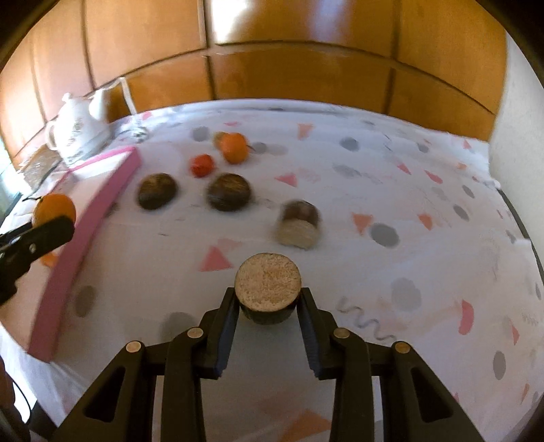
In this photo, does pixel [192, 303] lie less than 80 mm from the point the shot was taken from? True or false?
false
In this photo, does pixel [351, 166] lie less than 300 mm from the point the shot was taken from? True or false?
true
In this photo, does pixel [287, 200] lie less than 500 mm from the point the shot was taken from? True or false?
true
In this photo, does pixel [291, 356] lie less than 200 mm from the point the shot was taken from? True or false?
true
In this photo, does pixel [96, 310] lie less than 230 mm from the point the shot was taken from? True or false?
true
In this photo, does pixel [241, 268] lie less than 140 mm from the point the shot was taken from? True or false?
true
